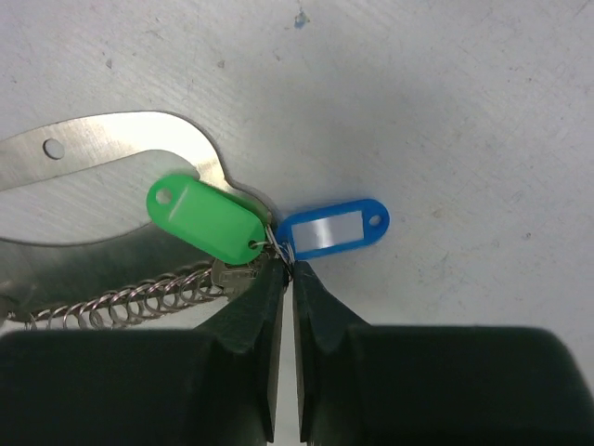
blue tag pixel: column 329, row 228
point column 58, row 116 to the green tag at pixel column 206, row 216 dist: 6.6 centimetres
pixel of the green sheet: No green sheet visible
